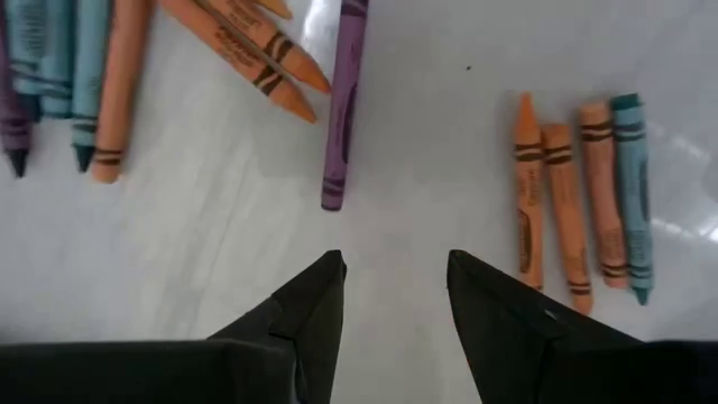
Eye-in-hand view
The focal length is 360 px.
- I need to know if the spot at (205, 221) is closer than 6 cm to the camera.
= No
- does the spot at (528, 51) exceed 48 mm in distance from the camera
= Yes
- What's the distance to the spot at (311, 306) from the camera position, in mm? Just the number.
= 70
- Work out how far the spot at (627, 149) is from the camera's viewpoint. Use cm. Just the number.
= 12.3
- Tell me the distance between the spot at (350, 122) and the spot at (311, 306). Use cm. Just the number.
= 7.2
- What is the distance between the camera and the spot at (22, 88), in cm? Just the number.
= 11.9
